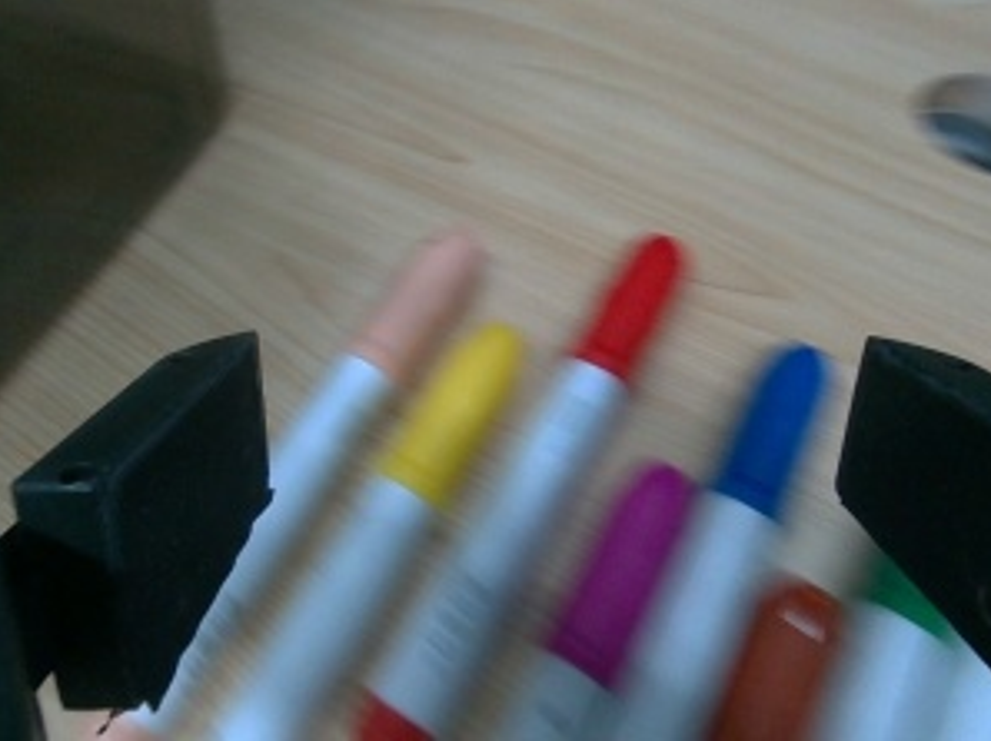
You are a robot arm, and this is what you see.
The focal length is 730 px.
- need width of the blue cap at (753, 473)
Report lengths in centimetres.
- about 1.3 centimetres
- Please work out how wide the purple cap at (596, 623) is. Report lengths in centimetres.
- about 1.4 centimetres
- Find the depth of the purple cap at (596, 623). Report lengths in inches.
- about 5.4 inches
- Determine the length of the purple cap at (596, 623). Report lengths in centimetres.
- about 4.5 centimetres
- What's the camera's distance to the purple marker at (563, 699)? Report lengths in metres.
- about 0.130 metres
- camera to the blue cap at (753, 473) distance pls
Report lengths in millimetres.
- about 153 millimetres
